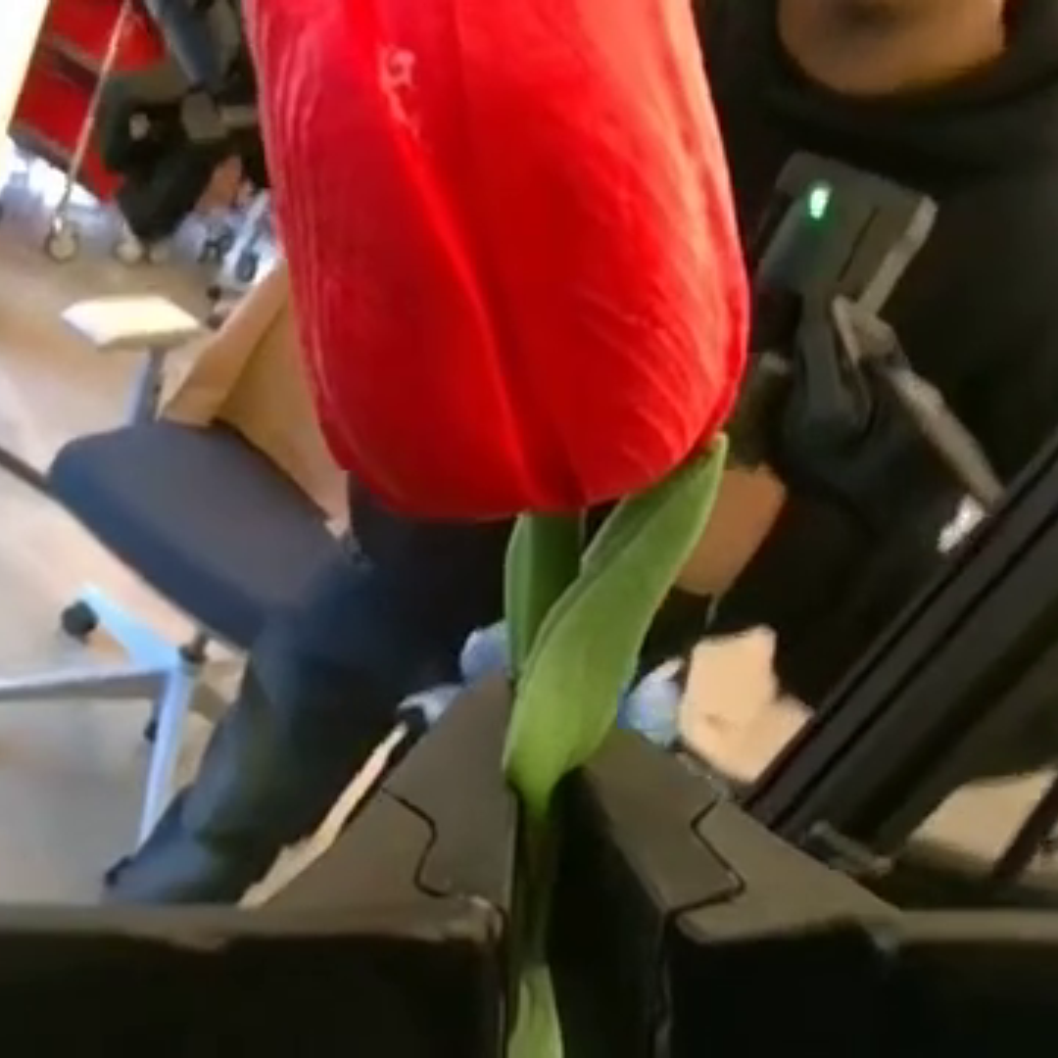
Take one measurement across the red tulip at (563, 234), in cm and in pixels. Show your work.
Real size ≈ 3.6 cm
Opposite edges: (293, 273), (733, 211)
Size in pixels = √((733 - 293)² + (273 - 211)²) = 444 px
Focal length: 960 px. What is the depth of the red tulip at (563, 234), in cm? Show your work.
Depth = focal length × real size / size in pixels = 960 × 3.6 / 444 = 7.8 cm
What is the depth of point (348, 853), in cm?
6.3
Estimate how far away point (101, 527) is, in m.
1.384
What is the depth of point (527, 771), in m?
0.084
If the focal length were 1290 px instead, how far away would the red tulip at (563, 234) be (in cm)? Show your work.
Depth = focal length × real size / size in pixels = 1290 × 3.6 / 444 = 10.5 cm
